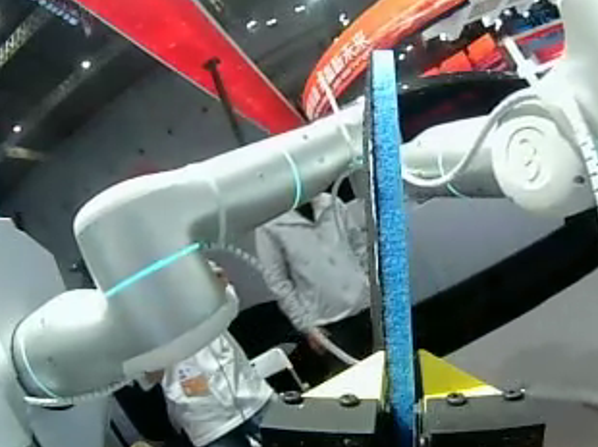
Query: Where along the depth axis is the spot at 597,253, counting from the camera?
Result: It's 2.312 m away.
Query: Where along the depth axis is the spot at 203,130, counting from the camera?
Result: It's 6.460 m away.
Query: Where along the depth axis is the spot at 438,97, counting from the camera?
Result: It's 2.529 m away.
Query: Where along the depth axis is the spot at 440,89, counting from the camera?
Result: It's 2.511 m away.
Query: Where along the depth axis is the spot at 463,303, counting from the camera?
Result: It's 2.552 m away.
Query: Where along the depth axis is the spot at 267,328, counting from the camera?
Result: It's 2.645 m away.
